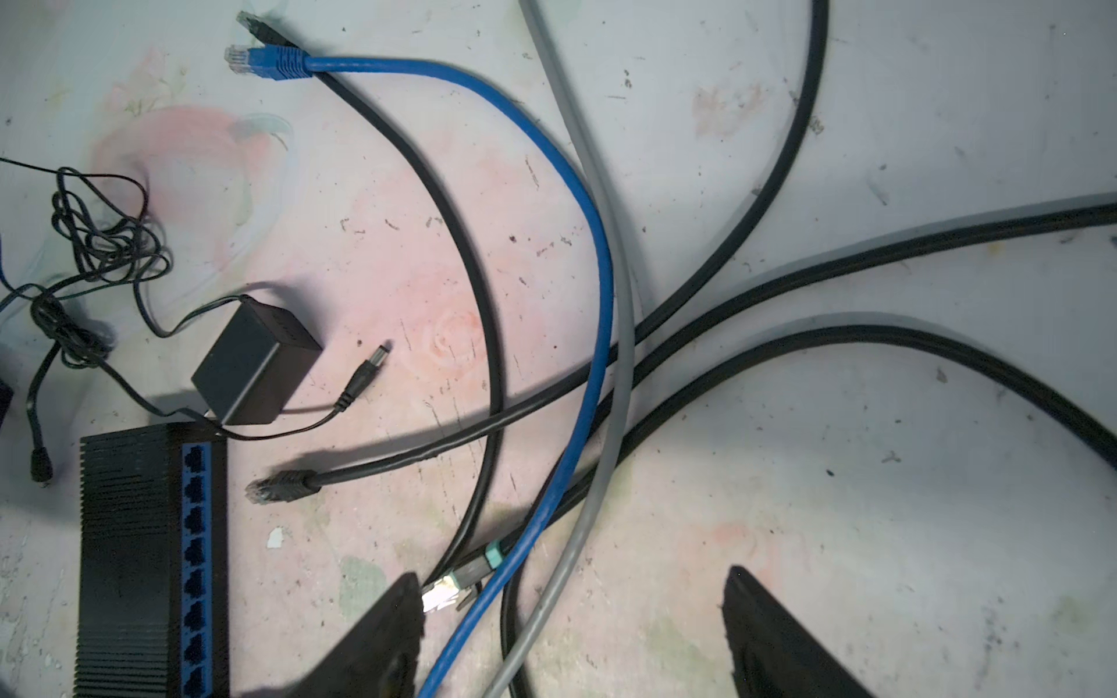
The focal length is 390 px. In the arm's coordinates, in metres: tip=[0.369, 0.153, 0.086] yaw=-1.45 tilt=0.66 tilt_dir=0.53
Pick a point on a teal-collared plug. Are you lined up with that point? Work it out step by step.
Teal-collared plug: at (468, 571)
Spot straight below the gripper: (616, 517)
Offset right in the picture: about -0.058 m
Offset up in the picture: about -0.019 m
Picture right, in the arm's axes = (cos(yaw), sin(yaw)) = (cos(-1.45), sin(-1.45)) = (0.121, -0.993)
Picture up, in the arm's axes = (-sin(yaw), cos(yaw)) = (0.993, 0.121)
Move = offset right * picture right + offset up * picture up = -0.058 * (0.121, -0.993) + (-0.019) * (0.993, 0.121) = (-0.026, 0.055) m
New position = tip + move = (0.369, 0.153) + (-0.026, 0.055) = (0.343, 0.208) m
Distance to move = sqrt((-0.026)^2 + 0.055^2) = 0.061 m
Lined up (within 0.02 m)? 0.061 >= 0.02, so no
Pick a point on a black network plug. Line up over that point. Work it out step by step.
Black network plug: at (281, 488)
Spot straight below the gripper: (616, 517)
Offset right in the picture: about -0.162 m
Offset up in the picture: about 0.008 m
Picture right, in the arm's axes = (cos(yaw), sin(yaw)) = (cos(-1.45), sin(-1.45)) = (0.121, -0.993)
Picture up, in the arm's axes = (-sin(yaw), cos(yaw)) = (0.993, 0.121)
Move = offset right * picture right + offset up * picture up = -0.162 * (0.121, -0.993) + 0.008 * (0.993, 0.121) = (-0.012, 0.162) m
New position = tip + move = (0.369, 0.153) + (-0.012, 0.162) = (0.357, 0.315) m
Distance to move = sqrt((-0.012)^2 + 0.162^2) = 0.162 m
Lined up before the move (within 0.02 m)? 0.162 >= 0.02, so no
